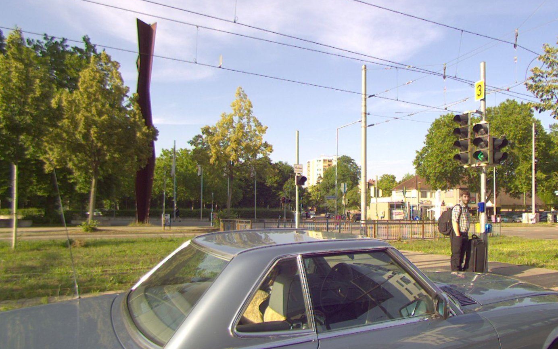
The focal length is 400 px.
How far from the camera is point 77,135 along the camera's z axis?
26.9 m

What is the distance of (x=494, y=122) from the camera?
5075cm

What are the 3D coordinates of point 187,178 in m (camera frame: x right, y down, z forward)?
(-13.68, 0.68, 62.28)

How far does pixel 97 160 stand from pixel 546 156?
5877 cm

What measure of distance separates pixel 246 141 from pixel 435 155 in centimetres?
3080

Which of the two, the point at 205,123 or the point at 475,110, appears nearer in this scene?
the point at 475,110

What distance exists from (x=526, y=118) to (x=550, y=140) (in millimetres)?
10487

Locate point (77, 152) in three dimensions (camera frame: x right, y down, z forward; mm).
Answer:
(-13764, -1361, 29088)

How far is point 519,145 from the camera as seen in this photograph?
4988 centimetres

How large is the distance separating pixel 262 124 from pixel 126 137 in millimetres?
10036

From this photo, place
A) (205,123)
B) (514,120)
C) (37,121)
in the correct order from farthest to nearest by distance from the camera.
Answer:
(514,120) > (205,123) > (37,121)

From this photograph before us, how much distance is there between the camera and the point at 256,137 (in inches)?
1274

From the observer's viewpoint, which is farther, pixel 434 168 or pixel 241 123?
pixel 434 168

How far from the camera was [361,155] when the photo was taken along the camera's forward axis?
21.5m

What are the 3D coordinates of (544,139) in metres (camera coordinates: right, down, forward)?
(39.40, -5.12, 55.85)

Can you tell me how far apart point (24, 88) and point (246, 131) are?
67.7 ft

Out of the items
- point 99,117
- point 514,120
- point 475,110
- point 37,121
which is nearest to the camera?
point 475,110

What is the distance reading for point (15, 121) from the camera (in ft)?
42.7

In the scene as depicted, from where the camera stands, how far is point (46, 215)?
116 ft

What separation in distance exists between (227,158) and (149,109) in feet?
30.8

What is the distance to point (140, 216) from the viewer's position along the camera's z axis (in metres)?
37.3

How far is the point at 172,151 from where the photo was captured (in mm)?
53336

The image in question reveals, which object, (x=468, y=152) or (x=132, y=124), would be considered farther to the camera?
(x=132, y=124)
